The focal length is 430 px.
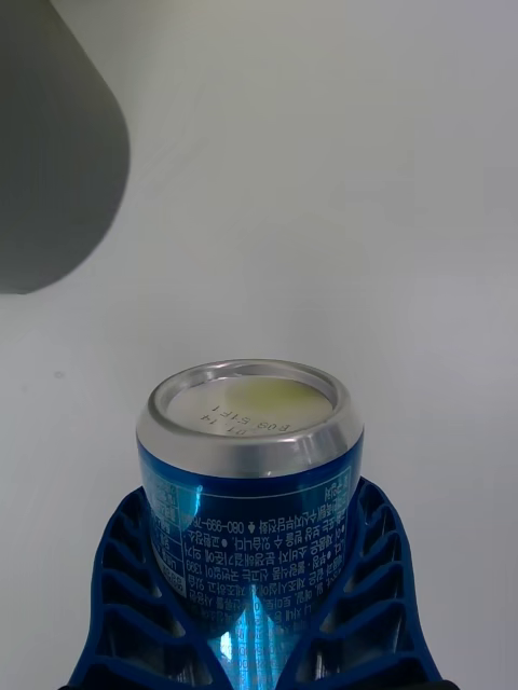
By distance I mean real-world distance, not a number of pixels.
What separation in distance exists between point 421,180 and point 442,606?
0.650ft

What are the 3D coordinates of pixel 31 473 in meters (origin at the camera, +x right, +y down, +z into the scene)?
(-0.130, 0.073, 0.243)

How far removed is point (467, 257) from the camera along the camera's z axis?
0.642 feet

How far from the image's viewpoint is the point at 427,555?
193 millimetres

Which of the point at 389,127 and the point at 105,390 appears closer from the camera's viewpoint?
the point at 389,127

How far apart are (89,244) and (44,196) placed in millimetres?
41

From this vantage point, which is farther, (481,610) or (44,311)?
(44,311)

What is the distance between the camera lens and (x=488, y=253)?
0.635 feet

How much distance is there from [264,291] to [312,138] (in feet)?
0.269

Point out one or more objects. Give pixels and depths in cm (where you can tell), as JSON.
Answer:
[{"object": "gray bin", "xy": [55, 150], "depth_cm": 19.5}, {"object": "can", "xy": [247, 486]}]

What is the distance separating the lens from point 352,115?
0.211 meters

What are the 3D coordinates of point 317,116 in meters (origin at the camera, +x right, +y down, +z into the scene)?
(0.031, -0.118, 0.215)

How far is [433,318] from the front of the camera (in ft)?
0.648

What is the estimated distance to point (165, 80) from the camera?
0.776 ft

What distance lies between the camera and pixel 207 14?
0.233 metres

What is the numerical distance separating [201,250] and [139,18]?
144mm

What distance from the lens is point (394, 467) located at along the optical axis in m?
0.198

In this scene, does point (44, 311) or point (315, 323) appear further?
point (44, 311)
